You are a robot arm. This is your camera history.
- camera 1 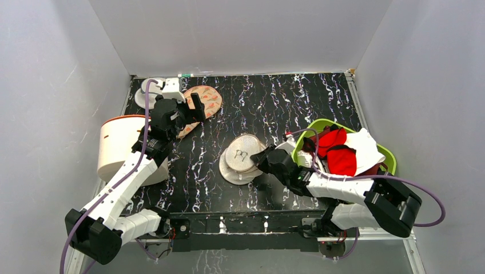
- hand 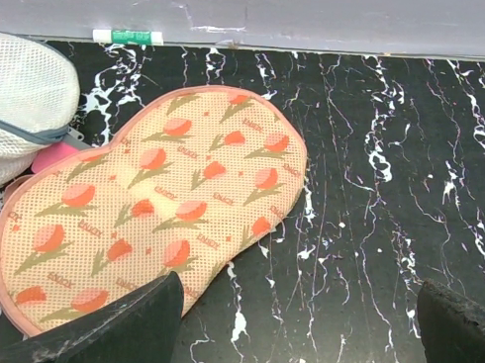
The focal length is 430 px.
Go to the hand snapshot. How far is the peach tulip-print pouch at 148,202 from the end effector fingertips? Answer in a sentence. That's about 29.1 cm.
